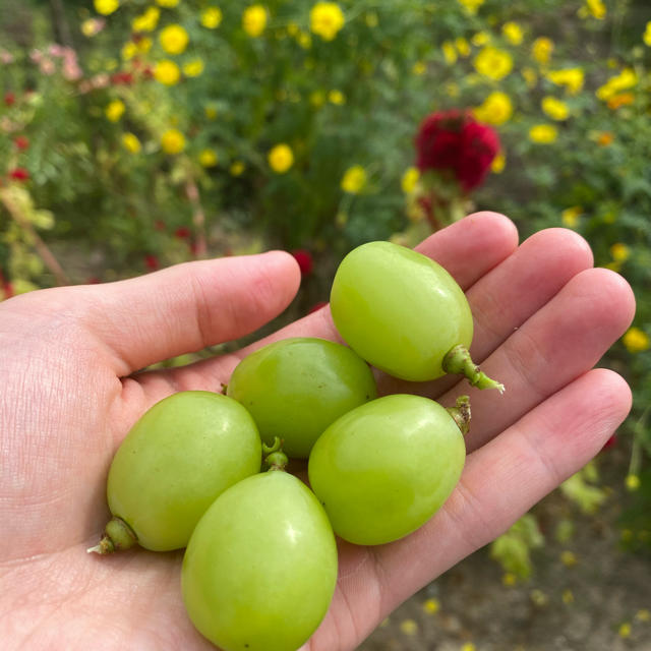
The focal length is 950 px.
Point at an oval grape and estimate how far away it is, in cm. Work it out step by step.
Location: (260, 566)
Opposite edges: (238, 649), (285, 472)
Size in the image = √((285 - 238)² + (649 - 472)²) = 183 px
Actual size ≈ 3.5 cm
Depth = focal length · actual size / size in the image = 950 · 3.5 / 183 = 18.2 cm
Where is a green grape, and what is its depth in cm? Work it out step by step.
Location: (404, 313)
Opposite edges: (343, 260), (501, 389)
Size in the image = √((501 - 343)² + (389 - 260)²) = 204 px
Actual size ≈ 4.4 cm
Depth = focal length · actual size / size in the image = 950 · 4.4 / 204 = 20.5 cm
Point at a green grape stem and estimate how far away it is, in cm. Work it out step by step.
Location: (468, 368)
Opposite edges: (447, 354), (502, 393)
Size in the image = √((502 - 447)² + (393 - 354)²) = 67 px
Actual size ≈ 1.4 cm
Depth = focal length · actual size / size in the image = 950 · 1.4 / 67 = 19.9 cm
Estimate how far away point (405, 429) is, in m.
0.193
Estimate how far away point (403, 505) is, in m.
0.192
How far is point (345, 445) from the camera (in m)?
0.194
